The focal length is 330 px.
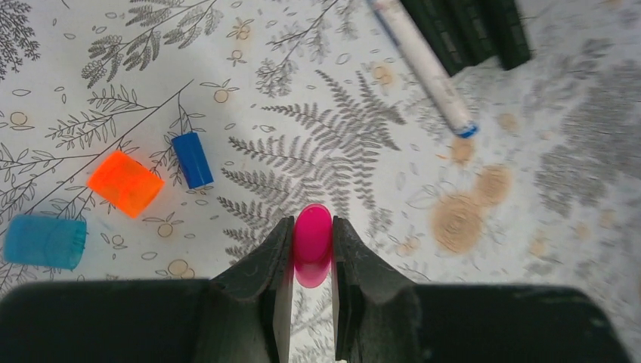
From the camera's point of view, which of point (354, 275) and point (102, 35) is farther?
point (102, 35)

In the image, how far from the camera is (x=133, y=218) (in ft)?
0.599

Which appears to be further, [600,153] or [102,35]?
[600,153]

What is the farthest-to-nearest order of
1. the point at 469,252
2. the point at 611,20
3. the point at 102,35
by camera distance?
the point at 611,20 > the point at 469,252 > the point at 102,35

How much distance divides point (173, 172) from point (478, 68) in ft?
0.739

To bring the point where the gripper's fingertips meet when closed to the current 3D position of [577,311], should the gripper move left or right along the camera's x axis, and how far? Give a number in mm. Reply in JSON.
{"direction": "right", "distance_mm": 28}

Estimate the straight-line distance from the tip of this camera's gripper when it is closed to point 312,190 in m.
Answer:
0.068

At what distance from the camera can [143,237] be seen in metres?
0.192

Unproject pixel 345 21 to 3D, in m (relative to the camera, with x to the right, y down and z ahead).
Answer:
(0.015, -0.109, 0.215)

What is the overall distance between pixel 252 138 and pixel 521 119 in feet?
0.677

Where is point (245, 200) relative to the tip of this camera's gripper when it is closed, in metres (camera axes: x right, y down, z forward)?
(-0.046, -0.009, 0.056)

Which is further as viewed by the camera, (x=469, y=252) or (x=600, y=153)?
(x=600, y=153)

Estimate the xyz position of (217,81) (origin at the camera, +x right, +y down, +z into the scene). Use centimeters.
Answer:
(-6.4, -6.3, 19.8)

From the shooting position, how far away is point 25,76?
0.175 metres

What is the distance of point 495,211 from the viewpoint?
0.822 feet

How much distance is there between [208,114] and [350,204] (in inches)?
4.25

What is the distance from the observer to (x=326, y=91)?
0.214m

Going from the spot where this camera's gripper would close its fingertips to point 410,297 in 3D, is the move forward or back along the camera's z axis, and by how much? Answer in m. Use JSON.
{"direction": "back", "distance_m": 0.115}

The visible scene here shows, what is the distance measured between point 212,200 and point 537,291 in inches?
7.48

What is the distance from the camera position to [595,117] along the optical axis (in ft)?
0.885

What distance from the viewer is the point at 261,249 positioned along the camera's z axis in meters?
0.102

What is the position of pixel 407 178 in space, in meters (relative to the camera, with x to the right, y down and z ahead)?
(0.061, -0.004, 0.231)

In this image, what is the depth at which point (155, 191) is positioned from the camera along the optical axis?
0.615 ft

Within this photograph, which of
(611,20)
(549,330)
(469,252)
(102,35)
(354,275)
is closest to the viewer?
(549,330)

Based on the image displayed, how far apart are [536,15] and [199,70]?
25.6cm

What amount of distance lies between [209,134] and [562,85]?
0.275m

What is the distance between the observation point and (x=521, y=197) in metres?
0.255
